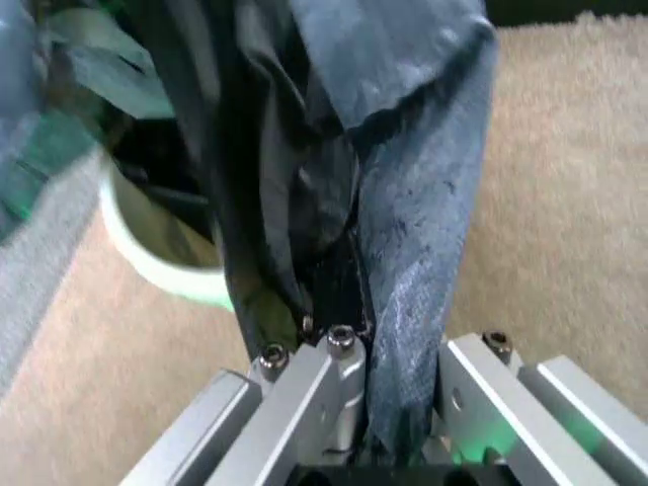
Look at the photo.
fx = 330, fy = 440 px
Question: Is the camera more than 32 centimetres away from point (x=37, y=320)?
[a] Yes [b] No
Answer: a

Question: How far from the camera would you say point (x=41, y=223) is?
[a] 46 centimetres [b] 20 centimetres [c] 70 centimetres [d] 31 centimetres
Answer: c

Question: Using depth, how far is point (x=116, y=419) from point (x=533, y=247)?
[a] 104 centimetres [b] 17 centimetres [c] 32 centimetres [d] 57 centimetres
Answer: d

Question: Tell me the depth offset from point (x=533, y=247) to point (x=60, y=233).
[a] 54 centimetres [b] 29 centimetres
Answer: b

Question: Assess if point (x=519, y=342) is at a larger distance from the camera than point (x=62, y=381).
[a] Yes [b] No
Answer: b

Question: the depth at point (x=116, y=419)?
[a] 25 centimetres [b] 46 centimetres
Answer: b

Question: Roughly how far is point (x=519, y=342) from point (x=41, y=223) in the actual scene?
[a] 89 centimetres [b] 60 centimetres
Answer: a

